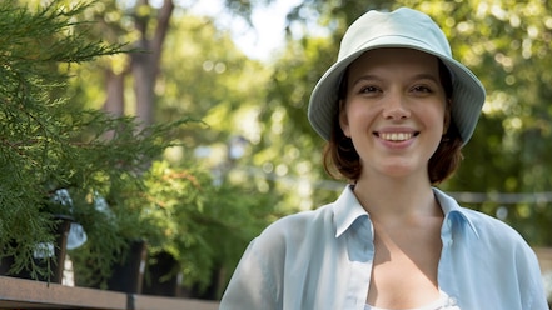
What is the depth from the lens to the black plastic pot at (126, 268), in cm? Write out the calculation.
Opposite edges: (133, 240), (124, 292)
Real size parallel to the image plane ≈ 16.6 cm
Size in pixels = √((133 - 124)² + (292 - 240)²) = 53 px
Focal length ≈ 1150 px
Distance from the camera = focal length × real size / size in pixels = 1150 × 16.6 / 53 = 360.2 cm
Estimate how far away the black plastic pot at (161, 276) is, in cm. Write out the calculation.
Opposite edges: (163, 250), (163, 296)
Real size parallel to the image plane ≈ 17.9 cm
Size in pixels = 296 - 250 = 46 px
Distance from the camera = focal length × real size / size in pixels = 1150 × 17.9 / 46 = 447.5 cm
